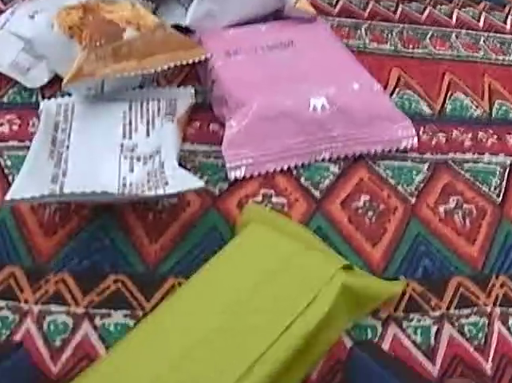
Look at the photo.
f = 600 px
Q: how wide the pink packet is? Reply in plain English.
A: The pink packet is roughly 64 millimeters across.
